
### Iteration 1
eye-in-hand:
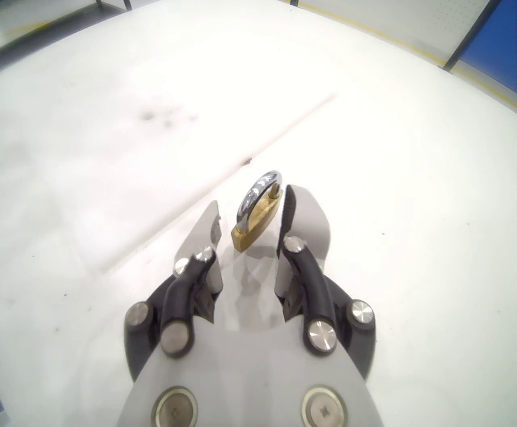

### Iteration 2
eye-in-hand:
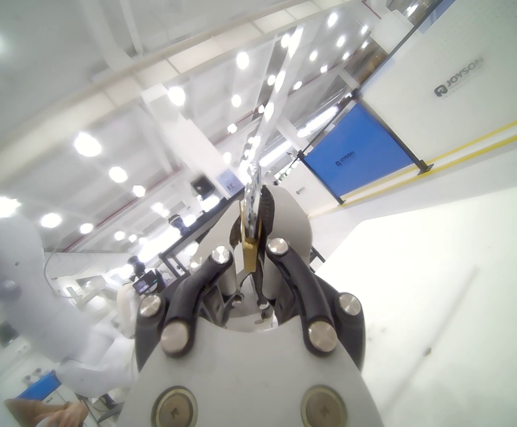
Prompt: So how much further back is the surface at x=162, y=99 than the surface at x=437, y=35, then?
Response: 1446 mm

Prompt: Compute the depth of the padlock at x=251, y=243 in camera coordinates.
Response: 116 mm

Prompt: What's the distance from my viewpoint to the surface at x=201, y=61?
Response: 2895 mm

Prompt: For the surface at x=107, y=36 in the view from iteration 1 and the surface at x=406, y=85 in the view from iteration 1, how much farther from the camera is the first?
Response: 55 mm

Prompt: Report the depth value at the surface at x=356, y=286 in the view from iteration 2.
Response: 444 mm

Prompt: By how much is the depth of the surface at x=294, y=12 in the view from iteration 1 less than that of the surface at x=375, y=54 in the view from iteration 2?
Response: 4810 mm

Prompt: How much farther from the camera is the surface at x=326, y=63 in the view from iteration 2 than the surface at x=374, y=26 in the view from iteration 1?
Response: 4130 mm

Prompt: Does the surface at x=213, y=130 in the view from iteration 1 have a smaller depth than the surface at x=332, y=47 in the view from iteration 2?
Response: yes

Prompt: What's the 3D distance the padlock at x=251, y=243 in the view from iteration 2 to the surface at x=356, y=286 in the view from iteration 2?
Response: 440 mm

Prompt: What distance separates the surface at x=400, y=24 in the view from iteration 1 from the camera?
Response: 1381 mm

